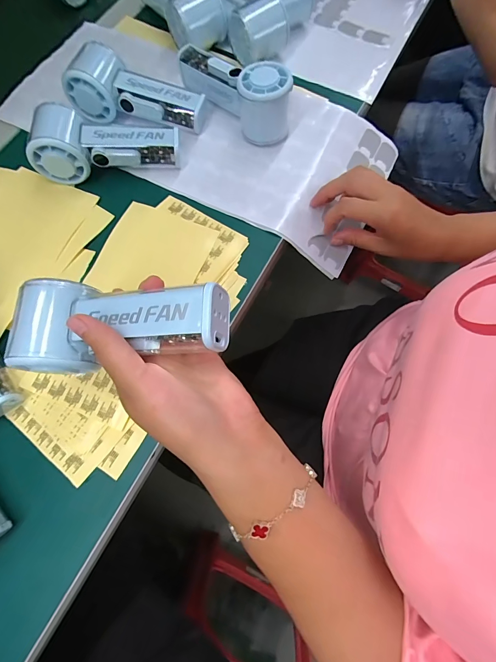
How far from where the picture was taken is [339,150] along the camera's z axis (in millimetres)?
383

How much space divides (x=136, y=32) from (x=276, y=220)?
1.252 ft

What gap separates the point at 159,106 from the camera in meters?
0.368

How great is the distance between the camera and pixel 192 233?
34.5cm

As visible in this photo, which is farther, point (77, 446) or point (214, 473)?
point (77, 446)

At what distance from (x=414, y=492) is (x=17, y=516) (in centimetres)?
30.4

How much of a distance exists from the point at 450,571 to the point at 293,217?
1.033ft

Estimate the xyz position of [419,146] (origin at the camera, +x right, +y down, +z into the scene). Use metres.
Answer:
(0.340, -0.365, 0.644)

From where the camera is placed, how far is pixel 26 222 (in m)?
0.362

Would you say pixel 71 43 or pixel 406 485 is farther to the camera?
pixel 71 43

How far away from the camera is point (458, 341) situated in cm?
19.9

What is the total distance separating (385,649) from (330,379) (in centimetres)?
32.2

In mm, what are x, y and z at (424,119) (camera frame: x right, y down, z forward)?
(348, -415, 638)

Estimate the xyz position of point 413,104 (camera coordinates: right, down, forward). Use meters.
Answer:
(0.342, -0.468, 0.671)

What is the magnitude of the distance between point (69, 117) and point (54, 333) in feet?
0.861

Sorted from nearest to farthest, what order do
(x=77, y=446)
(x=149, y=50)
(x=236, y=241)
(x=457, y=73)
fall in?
1. (x=77, y=446)
2. (x=236, y=241)
3. (x=149, y=50)
4. (x=457, y=73)

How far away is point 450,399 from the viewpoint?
0.191 m

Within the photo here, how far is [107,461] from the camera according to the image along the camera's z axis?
281 mm

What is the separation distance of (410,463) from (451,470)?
0.023 meters

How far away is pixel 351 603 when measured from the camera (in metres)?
0.195

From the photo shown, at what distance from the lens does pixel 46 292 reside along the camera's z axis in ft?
0.695

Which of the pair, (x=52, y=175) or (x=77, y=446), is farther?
(x=52, y=175)

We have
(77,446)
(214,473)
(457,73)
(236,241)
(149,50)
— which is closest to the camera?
(214,473)
